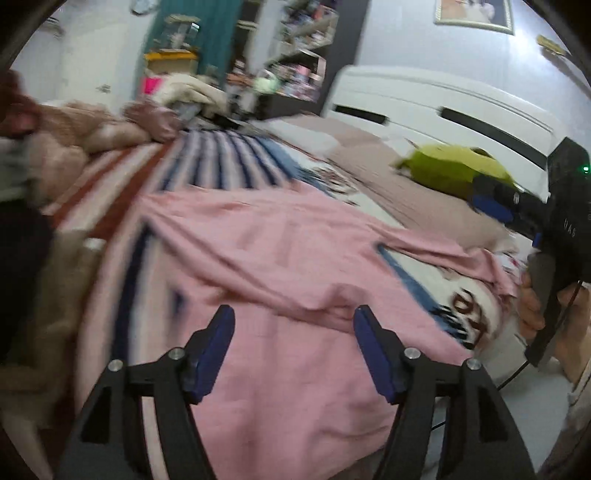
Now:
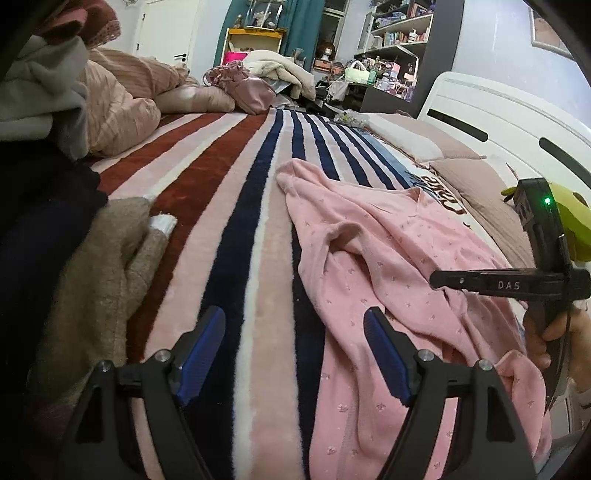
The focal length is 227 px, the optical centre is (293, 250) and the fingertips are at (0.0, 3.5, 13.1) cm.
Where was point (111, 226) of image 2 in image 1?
[61, 250]
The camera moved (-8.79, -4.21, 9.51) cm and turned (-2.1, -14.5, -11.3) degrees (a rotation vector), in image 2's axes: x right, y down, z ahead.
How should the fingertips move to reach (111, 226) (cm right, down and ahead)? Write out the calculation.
In image 1: (61, 250)
Lens distortion: too large to triangulate
Depth by eye ~ 13.1 cm
Right of the camera ~ -13.9 cm
Down from the camera ~ -1.9 cm
From the fingertips = (right, down, depth) - fingertips = (-13.9, -1.9, 13.1) - (0.0, 3.5, 13.1) = (-13.9, -5.4, 0.0) cm
Between the fingers? no
